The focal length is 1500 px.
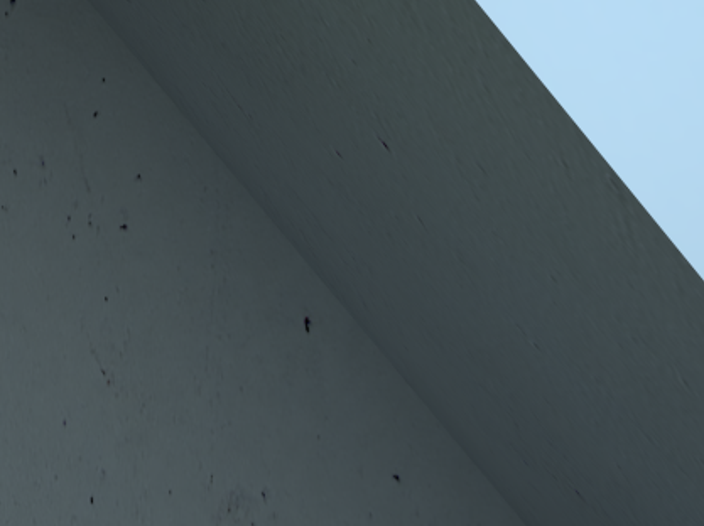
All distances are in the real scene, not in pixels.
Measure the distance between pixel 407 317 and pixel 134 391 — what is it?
44cm

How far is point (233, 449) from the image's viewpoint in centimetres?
212

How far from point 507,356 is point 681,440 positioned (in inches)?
11.9

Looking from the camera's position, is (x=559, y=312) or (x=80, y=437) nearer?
(x=559, y=312)

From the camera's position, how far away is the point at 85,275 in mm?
2074

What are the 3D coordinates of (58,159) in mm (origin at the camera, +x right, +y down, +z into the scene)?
(-410, -146, 2068)

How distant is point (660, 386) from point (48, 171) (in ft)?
3.44

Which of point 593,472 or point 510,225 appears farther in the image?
point 593,472

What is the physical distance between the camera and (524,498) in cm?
209

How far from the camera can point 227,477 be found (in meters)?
2.11

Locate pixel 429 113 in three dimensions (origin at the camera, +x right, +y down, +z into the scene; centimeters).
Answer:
(6, -13, 128)

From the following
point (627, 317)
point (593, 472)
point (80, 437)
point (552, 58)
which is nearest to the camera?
point (552, 58)

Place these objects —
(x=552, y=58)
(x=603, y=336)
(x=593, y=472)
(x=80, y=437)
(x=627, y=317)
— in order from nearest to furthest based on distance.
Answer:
(x=552, y=58) < (x=627, y=317) < (x=603, y=336) < (x=593, y=472) < (x=80, y=437)

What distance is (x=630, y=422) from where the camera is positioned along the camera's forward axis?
56.9 inches

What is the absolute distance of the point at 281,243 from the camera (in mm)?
2142

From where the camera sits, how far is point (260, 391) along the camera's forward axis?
213 centimetres

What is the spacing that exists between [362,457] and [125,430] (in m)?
0.34

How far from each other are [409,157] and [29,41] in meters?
0.85

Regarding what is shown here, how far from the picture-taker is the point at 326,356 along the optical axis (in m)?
2.15

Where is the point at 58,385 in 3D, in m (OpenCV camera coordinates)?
(-0.41, 0.17, 2.06)

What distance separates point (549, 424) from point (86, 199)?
2.46ft

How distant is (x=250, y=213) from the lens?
7.00 ft

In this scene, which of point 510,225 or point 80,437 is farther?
point 80,437
